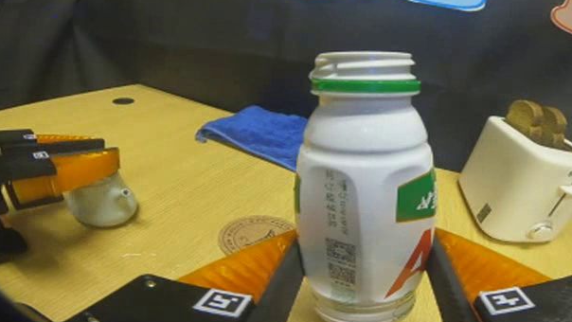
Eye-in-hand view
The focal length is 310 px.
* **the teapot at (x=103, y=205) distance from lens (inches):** 9.4
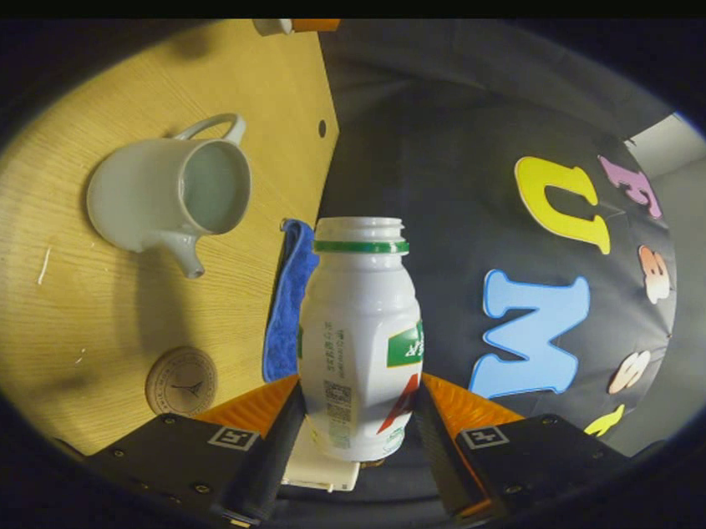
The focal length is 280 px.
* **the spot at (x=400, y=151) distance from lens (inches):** 22.7
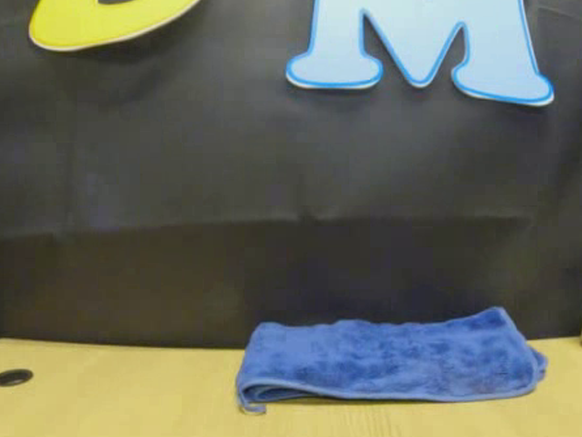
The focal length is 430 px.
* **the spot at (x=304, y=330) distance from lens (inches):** 20.6
